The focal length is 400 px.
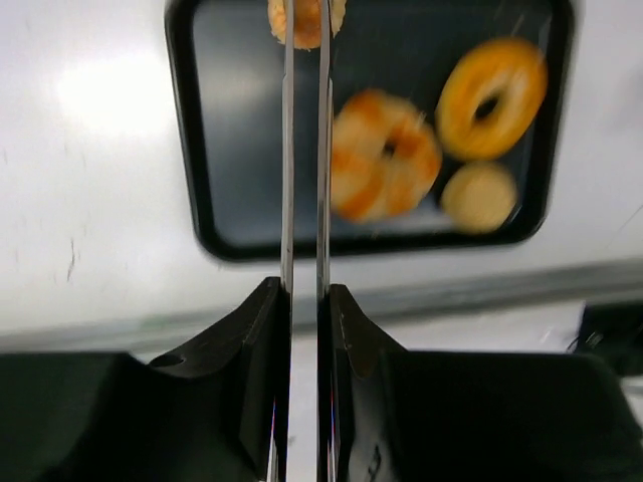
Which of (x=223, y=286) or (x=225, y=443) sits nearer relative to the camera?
(x=225, y=443)

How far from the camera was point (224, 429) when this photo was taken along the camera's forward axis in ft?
0.196

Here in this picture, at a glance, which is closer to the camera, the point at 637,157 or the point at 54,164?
the point at 54,164

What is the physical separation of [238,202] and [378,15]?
20.2cm

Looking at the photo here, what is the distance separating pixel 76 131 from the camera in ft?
1.100

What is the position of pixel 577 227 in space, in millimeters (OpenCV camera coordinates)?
(275, -19, 421)

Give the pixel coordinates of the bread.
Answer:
(305, 30)

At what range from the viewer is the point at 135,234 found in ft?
1.221

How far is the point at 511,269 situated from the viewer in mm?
431

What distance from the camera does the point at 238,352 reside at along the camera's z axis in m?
0.079

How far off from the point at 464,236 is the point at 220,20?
0.975ft

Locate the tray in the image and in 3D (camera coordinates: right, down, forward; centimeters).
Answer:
[241,151], at (-7.2, -8.5, 35.6)

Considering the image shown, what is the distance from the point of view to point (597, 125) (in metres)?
0.383

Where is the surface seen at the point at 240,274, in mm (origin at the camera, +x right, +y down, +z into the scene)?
(-81, 30, 398)

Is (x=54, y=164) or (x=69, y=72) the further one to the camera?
(x=54, y=164)

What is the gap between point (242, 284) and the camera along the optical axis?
40.2cm

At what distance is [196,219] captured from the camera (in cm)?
35.4

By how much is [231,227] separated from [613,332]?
456 millimetres

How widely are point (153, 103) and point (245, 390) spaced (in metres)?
0.326
